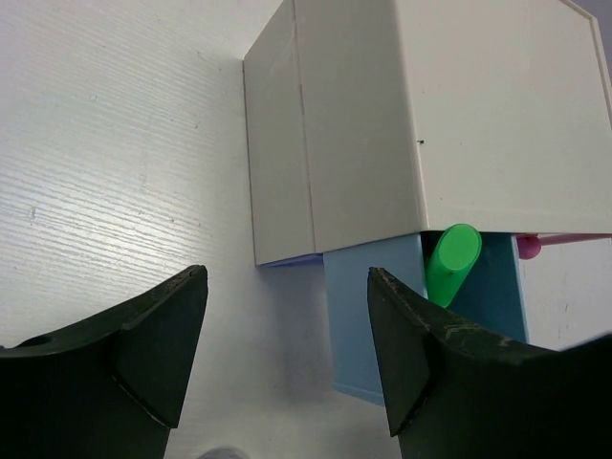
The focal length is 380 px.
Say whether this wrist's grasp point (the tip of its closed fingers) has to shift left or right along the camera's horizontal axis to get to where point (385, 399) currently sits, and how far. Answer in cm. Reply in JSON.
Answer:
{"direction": "right", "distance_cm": 3.2}

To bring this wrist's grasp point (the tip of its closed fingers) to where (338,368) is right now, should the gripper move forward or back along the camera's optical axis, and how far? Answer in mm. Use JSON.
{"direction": "forward", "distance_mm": 48}

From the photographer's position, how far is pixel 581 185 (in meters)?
0.23

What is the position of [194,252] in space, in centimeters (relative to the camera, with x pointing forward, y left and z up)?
(25.9, 7.2, -1.4)

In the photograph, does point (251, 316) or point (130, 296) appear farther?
point (251, 316)

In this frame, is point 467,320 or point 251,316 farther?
point 251,316

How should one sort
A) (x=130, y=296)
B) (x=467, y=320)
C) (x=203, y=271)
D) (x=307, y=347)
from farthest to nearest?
(x=307, y=347) → (x=130, y=296) → (x=203, y=271) → (x=467, y=320)

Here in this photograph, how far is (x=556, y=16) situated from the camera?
9.86 inches

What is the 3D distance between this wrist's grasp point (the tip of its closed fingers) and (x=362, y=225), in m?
0.05

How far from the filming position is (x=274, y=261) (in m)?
0.26

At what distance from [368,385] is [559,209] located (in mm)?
144

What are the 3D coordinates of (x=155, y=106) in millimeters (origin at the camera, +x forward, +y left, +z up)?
(262, 101, 89)

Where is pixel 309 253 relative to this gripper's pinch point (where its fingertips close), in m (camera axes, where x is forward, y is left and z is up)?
(0.073, -0.012, 0.005)

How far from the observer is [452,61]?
0.18m

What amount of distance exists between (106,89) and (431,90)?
0.21m

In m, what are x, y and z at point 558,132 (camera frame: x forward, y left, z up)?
(0.223, -0.156, 0.061)

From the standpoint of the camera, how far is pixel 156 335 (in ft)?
0.33

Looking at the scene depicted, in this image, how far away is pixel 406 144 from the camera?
15.7 cm

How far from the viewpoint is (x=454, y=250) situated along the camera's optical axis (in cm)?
14.6

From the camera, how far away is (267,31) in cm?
26.5

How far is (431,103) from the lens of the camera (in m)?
0.16

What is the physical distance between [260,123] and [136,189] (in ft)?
0.32

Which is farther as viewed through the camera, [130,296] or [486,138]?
[130,296]

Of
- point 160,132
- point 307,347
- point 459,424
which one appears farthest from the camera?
point 307,347

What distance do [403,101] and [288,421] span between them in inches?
9.07

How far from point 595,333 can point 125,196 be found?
645mm

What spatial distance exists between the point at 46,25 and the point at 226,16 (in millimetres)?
131
